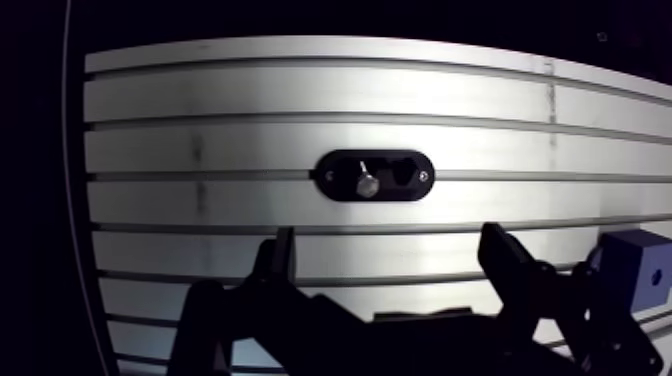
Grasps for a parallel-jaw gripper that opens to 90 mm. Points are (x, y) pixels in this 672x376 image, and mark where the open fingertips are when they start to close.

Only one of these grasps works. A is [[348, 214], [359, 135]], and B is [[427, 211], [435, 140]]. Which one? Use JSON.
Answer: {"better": "A", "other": "slips"}

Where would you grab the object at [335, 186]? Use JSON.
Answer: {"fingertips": [[374, 212], [376, 138]]}

